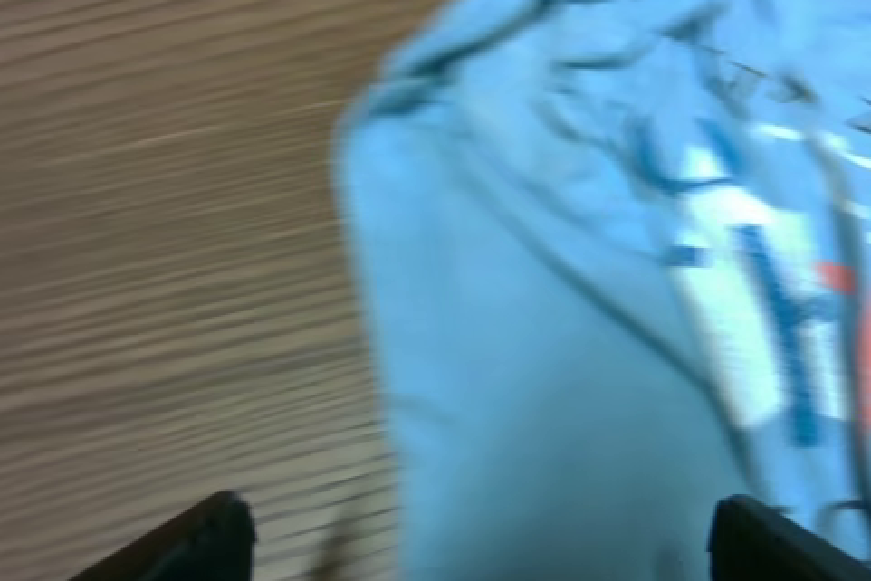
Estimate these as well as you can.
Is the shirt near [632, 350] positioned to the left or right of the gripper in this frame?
right

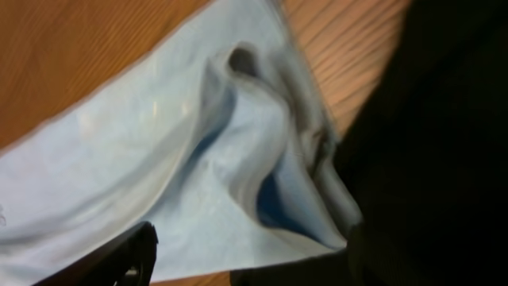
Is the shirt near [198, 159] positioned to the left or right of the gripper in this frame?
left

